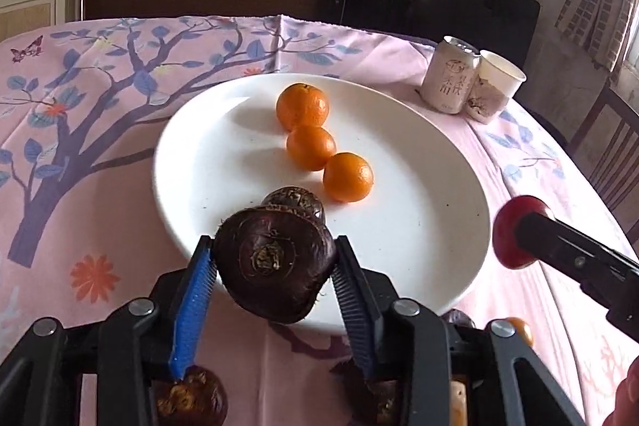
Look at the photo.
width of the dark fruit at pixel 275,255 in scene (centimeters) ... 4.1
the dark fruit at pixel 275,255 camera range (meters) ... 0.110
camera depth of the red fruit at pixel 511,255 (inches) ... 5.0
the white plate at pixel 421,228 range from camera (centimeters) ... 23.4
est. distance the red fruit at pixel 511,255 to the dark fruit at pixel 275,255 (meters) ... 0.118
